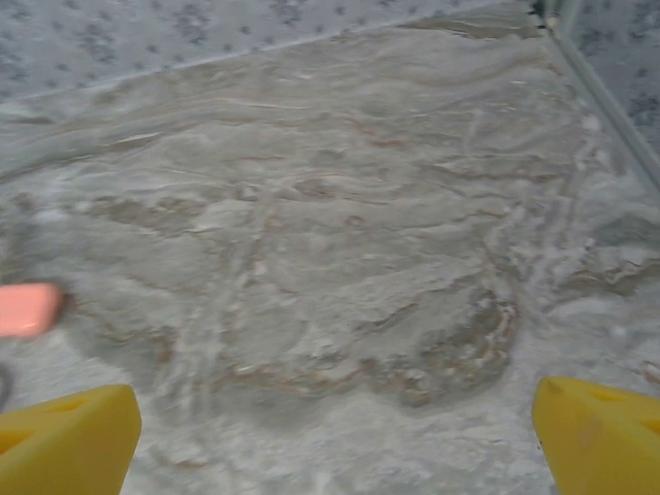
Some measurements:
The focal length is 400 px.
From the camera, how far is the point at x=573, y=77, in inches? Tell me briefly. Around 15.4 in.
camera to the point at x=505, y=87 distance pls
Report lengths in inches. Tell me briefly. Estimated at 15.6 in.
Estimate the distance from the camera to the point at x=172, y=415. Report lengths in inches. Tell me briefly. Depth: 10.9 in.
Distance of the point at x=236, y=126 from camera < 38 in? yes
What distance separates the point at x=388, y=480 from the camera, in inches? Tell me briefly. It's 9.5 in away.
